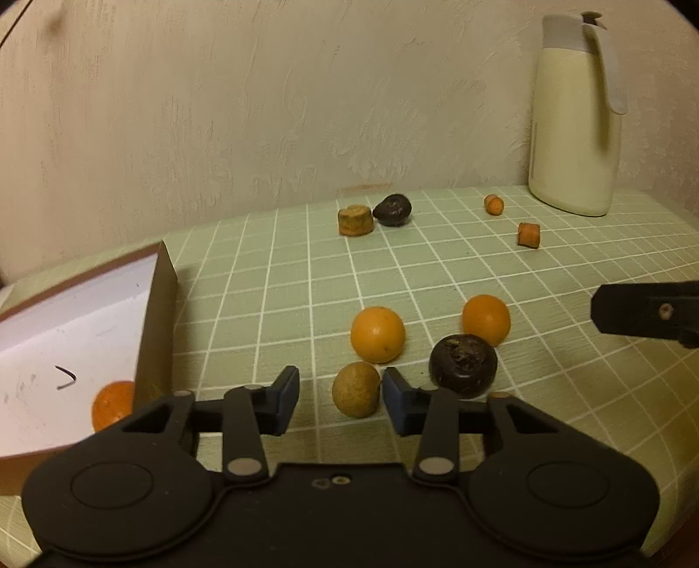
1. Locate a white-lined brown box with one point.
<158, 306>
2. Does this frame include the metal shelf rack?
no
3. what depth is pixel <593, 143> at
270 mm
4. Find a tan cut stub. Give the pixel, then the depth in mm.
<355, 222>, 315 mm
